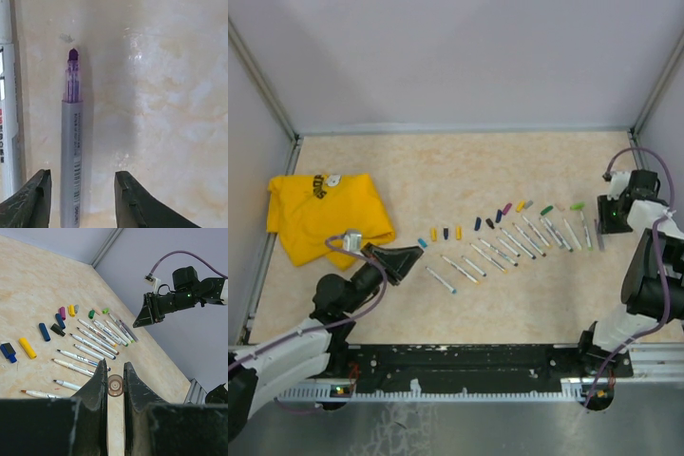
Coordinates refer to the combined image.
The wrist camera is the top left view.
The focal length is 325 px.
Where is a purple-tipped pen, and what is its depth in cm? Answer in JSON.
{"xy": [71, 143], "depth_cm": 16.9}
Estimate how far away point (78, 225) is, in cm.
18.7
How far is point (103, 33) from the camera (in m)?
0.159
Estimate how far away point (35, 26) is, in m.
0.158
